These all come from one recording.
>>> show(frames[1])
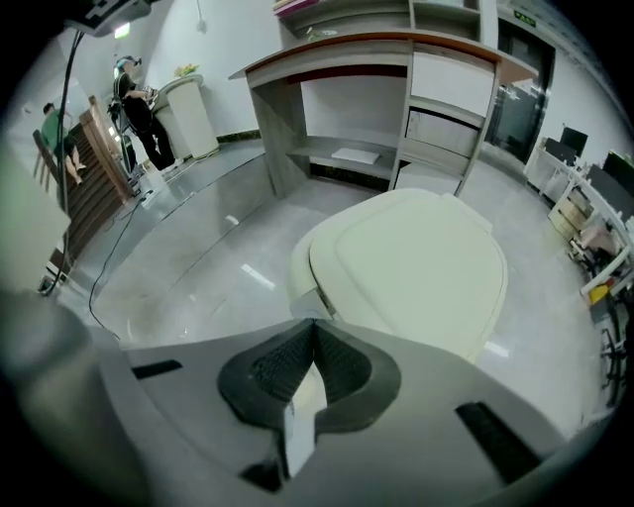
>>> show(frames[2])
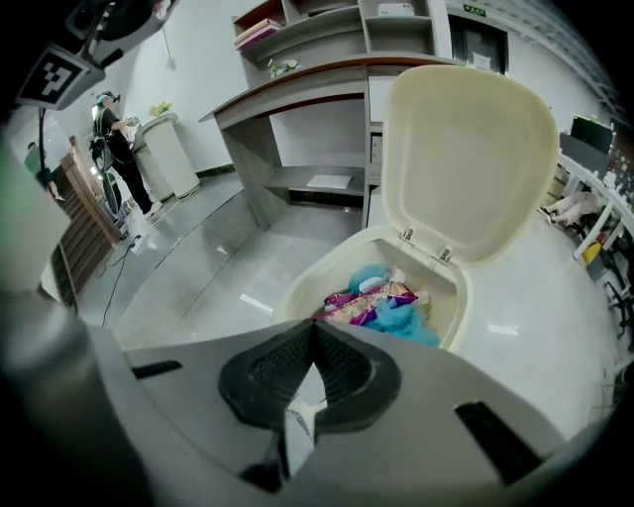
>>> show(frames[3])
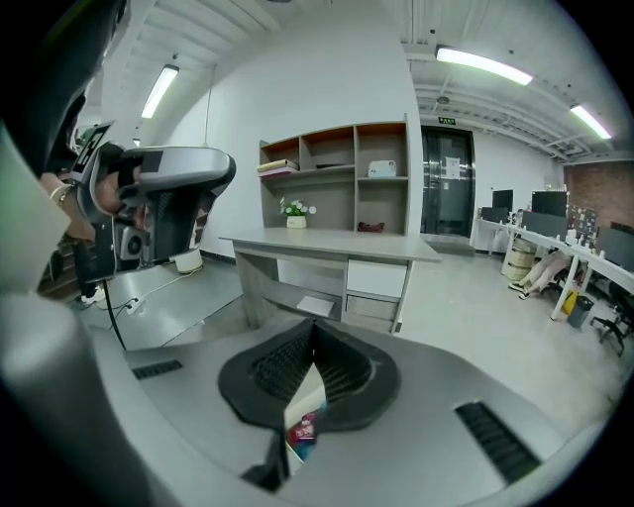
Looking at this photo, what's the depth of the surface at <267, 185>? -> 97.6 cm, roughly.
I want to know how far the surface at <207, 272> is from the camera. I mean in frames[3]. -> 131.1 cm, roughly.
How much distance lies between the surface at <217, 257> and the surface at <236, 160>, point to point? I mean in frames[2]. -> Roughly 53.4 cm.
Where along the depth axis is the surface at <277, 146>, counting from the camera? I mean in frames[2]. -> Roughly 87.2 cm.
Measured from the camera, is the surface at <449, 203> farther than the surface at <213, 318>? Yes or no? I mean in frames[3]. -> yes
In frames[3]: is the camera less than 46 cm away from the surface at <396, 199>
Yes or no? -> no
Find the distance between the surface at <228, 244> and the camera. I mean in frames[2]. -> 80.8 cm from the camera.
